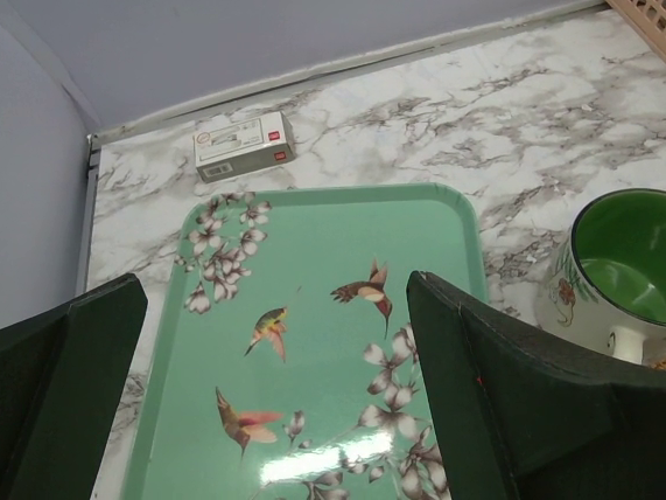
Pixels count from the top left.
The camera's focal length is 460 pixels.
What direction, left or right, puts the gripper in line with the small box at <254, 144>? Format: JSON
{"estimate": "left"}
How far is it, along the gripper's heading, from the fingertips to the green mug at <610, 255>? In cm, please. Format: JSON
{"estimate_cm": 14.0}
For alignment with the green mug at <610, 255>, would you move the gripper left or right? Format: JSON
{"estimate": "right"}
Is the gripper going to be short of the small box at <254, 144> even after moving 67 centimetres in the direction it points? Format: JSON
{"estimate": false}
